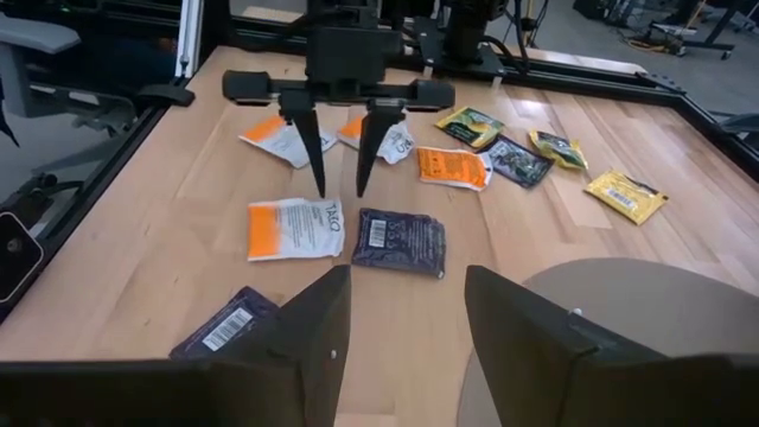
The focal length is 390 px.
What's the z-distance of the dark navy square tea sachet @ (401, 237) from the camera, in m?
about 0.323m
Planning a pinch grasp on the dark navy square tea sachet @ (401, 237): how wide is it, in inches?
about 2.9in
